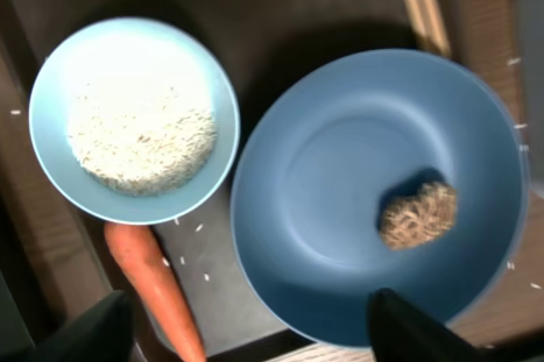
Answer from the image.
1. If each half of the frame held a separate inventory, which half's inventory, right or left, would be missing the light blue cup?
right
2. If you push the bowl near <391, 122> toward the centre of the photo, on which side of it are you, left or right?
right
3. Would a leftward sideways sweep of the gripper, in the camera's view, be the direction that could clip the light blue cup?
yes
